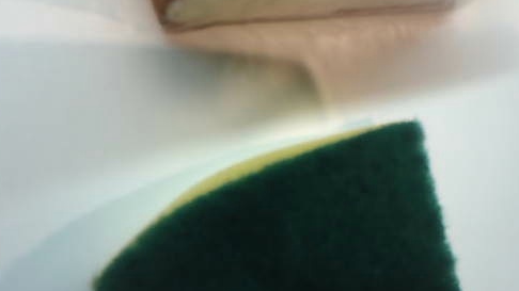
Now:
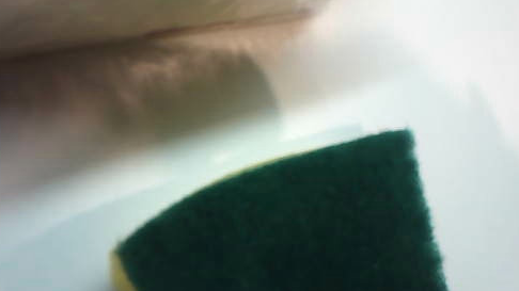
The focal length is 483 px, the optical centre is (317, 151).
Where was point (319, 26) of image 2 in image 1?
[459, 18]
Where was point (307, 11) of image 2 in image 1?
[453, 3]
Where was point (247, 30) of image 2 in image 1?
[402, 16]
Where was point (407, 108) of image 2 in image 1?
out of view
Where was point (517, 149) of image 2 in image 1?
out of view
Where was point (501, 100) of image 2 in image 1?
out of view
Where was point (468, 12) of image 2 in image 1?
out of view
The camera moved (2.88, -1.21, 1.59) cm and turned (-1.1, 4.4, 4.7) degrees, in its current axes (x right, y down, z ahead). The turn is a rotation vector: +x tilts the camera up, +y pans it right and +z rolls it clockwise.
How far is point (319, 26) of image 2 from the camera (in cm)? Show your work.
In image 1: (459, 18)
Lens distortion: small
Corrected for the turn = (459, 18) rotated by (1.1, -4.4, -4.7) degrees = (409, 1)
Disparity in x = 409 - 319 = 90 px
Pixels from centre = 409 - 317 = 92 px
Depth = (focal length * move right - pixels from centre * move ahead) / disparity = (483 * 2.88 - 92 * 1.59) / 90 = (1391.04 - 146.28) / 90 = 1244.76 / 90 = 13.8 cm
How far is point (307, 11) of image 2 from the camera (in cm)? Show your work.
In image 1: (453, 3)
Lens distortion: small
Corrected for the turn = (453, 3) rotated by (1.1, -4.4, -4.7) degrees = (402, -14)
Disparity in x = 402 - 307 = 95 px
Pixels from centre = 402 - 317 = 85 px
Depth = (focal length * move right - pixels from centre * move ahead) / disparity = (483 * 2.88 - 85 * 1.59) / 95 = (1391.04 - 135.15) / 95 = 1255.89 / 95 = 13.2 cm
